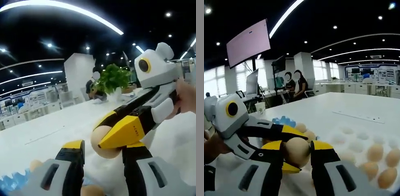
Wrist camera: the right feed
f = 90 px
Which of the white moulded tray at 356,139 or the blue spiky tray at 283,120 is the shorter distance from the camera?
the white moulded tray

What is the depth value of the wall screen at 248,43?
58.8 cm

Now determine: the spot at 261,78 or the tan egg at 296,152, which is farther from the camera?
the spot at 261,78

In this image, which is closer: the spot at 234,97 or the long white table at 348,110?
the spot at 234,97

